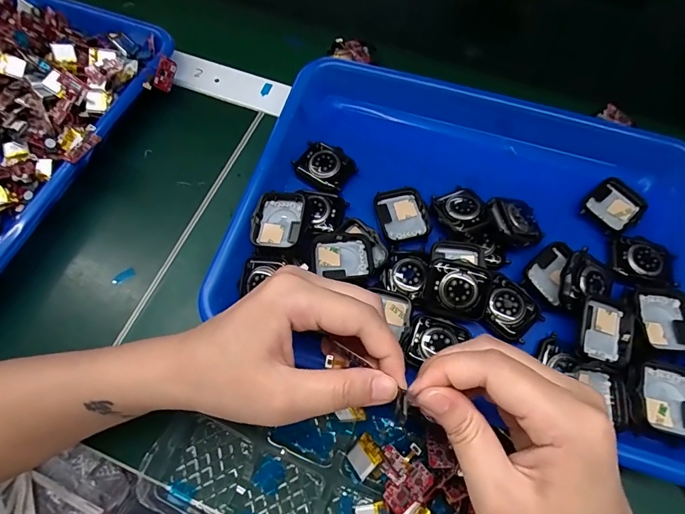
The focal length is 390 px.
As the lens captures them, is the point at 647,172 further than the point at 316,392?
Yes

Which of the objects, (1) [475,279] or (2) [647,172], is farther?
(2) [647,172]

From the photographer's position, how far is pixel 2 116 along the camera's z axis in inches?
12.81

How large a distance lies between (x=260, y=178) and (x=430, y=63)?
3.071ft

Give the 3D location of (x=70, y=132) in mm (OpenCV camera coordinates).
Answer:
(-222, -101, 319)

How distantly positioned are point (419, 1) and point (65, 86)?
2.961 feet

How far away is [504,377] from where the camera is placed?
0.16 m

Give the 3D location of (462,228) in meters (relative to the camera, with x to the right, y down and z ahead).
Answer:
(0.084, -0.020, 0.274)

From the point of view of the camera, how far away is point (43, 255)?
0.32m

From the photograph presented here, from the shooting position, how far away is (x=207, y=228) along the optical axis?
330 millimetres

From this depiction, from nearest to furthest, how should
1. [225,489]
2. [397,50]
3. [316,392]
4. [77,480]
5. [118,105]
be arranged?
[316,392]
[225,489]
[118,105]
[77,480]
[397,50]

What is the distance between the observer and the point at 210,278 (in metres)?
0.26

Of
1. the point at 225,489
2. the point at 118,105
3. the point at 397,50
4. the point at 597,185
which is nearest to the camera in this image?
the point at 225,489

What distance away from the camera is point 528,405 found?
6.24 inches

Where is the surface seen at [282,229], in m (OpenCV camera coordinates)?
(-0.042, -0.019, 0.275)

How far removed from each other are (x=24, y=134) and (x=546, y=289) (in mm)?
427

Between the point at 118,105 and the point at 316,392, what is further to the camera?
the point at 118,105

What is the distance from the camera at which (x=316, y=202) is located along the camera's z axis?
0.29 meters

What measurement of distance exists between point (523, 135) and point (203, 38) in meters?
1.38

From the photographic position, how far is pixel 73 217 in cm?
32.8

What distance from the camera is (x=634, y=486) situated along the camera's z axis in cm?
25.2

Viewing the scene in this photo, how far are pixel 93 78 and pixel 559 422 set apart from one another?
1.317 ft

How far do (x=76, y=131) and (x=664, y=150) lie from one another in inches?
18.45
